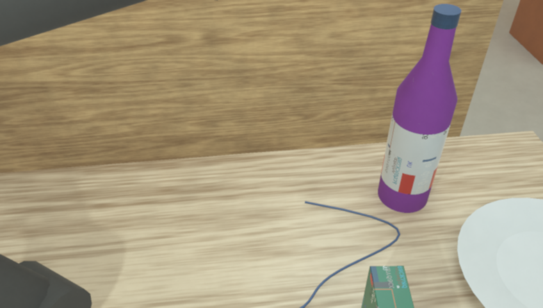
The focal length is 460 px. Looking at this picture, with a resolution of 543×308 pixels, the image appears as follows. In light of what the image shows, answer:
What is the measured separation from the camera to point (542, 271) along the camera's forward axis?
608 millimetres

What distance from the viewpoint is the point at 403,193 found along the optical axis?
66.9 centimetres

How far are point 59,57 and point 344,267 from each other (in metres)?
0.670

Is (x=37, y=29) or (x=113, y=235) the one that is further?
(x=113, y=235)

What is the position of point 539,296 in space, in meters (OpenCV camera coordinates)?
(0.336, 0.179, 0.580)

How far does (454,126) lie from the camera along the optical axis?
3.664ft

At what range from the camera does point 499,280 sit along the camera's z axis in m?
0.597

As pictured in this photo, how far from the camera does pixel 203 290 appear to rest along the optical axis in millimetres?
600

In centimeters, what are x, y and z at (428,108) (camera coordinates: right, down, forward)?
(19.3, -5.6, 57.0)

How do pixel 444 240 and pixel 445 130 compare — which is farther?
pixel 444 240

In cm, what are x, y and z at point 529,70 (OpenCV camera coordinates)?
(122.6, -39.4, 220.2)

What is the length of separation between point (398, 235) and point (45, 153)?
80.1 cm

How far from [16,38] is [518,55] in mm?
2485

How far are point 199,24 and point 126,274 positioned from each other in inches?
19.16

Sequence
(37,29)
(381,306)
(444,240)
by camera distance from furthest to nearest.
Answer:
(444,240) → (381,306) → (37,29)

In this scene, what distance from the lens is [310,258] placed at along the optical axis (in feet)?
2.083

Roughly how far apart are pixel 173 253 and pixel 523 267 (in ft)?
1.549

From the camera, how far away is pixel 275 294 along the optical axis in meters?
0.594

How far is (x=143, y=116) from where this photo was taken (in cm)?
100.7

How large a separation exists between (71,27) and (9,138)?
32.1cm

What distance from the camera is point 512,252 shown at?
0.631 metres

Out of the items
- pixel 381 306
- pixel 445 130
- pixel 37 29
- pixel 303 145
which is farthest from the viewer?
pixel 303 145

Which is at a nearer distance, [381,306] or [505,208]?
[381,306]
